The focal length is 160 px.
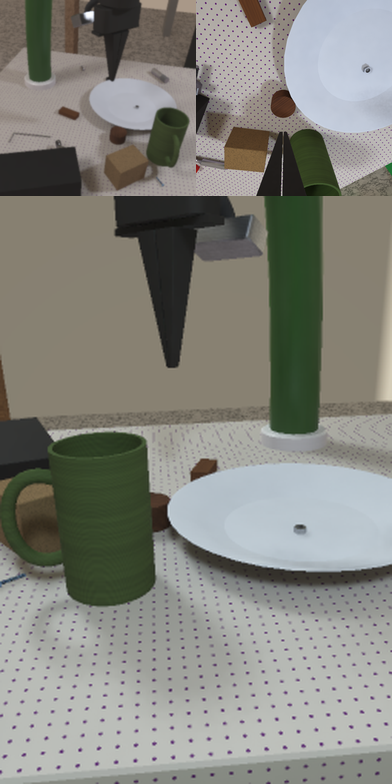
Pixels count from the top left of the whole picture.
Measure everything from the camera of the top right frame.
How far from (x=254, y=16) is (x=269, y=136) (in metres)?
0.200

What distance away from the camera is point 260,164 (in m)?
0.253

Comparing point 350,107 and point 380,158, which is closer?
point 350,107

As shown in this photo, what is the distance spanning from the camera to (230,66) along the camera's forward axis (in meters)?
0.230

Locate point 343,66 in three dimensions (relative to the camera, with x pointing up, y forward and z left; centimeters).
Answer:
(4.6, 23.7, -7.3)

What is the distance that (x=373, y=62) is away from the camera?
23.6 cm

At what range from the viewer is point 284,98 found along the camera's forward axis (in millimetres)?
232

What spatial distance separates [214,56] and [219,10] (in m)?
0.061

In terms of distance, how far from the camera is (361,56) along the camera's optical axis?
0.761 ft

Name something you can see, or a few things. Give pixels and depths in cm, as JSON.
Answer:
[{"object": "mug", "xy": [314, 164], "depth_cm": 22.1}, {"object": "box", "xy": [246, 150], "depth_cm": 23.9}, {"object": "block", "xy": [252, 11], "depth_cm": 19.0}, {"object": "nut", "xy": [368, 71], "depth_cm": 24.0}, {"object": "plate", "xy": [341, 57], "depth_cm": 23.1}, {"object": "cylinder", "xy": [282, 104], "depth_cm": 23.6}]

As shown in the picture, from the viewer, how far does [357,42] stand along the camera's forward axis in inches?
8.77

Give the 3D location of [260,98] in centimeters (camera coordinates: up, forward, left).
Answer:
(-0.1, 25.7, 5.5)

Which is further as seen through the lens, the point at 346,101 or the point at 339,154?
the point at 339,154

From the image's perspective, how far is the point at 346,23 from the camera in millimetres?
211

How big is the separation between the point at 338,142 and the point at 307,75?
0.513ft

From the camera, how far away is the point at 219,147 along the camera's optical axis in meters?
0.299

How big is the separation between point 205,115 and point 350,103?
245 millimetres

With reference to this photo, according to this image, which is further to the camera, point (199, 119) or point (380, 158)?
point (380, 158)
